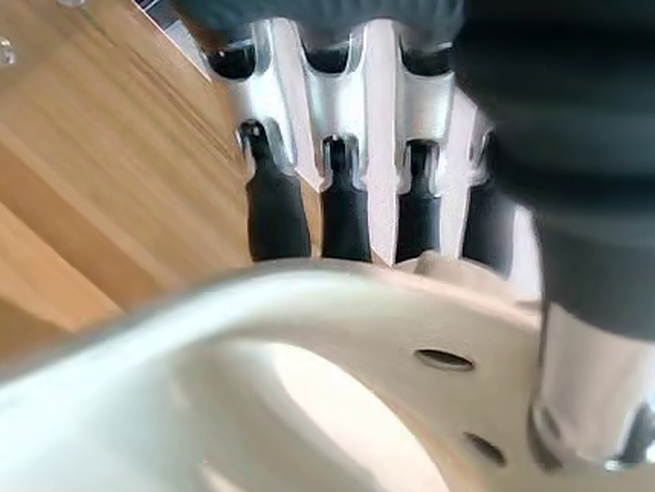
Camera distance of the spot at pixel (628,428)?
Approx. 6.2 centimetres.
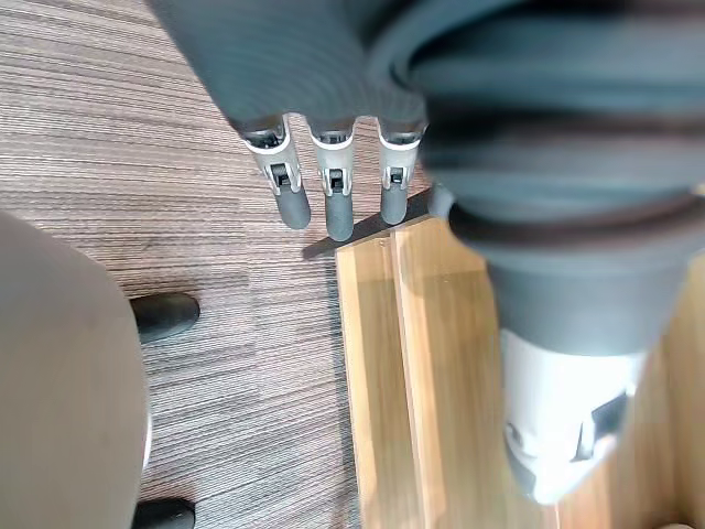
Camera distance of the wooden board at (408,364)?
Approx. 39.2 centimetres.
